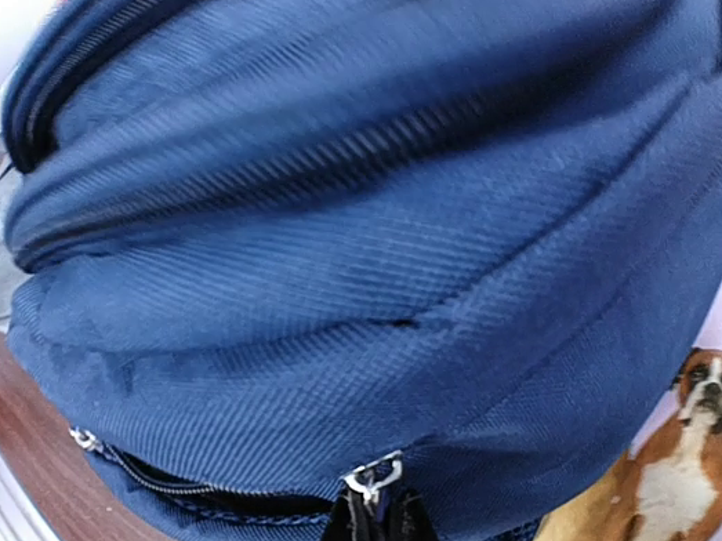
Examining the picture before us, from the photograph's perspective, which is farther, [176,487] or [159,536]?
[159,536]

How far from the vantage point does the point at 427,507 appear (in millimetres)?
94

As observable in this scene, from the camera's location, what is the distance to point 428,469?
0.091m

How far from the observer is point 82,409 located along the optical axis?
0.096 metres

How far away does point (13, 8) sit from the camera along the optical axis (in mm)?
477

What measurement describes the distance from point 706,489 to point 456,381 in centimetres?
10.7

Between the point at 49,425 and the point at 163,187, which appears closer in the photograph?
the point at 163,187

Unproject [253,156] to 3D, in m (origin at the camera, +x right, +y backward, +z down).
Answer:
(-0.021, -0.089, -0.022)

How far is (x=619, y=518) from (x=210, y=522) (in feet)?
0.407

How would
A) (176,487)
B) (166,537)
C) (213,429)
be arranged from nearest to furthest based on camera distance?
(213,429)
(176,487)
(166,537)

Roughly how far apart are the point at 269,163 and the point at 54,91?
0.234 ft

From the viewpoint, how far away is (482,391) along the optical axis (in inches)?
3.37

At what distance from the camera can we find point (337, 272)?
8.5cm

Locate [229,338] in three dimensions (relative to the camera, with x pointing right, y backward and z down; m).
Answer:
(-0.026, -0.089, 0.013)

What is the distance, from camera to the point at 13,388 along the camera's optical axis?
0.318m

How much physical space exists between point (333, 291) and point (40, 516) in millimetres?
350

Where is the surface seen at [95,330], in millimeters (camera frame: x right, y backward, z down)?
(-62, -97, 14)

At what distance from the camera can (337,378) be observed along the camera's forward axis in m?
0.078

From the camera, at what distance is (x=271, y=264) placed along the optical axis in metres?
0.088

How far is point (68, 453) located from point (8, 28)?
60.8 cm

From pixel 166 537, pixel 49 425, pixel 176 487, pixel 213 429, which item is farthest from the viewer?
pixel 49 425

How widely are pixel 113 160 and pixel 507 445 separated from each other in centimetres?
10.5
